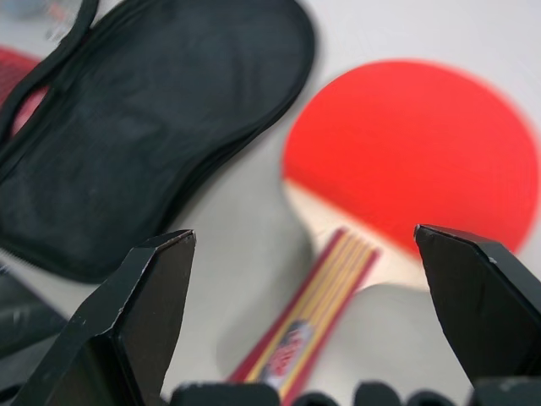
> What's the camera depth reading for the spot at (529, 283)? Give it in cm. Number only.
6.5
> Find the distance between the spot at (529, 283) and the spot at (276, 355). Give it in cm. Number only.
12.3
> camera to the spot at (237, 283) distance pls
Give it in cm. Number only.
19.8
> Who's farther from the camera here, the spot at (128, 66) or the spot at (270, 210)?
spot at (128, 66)
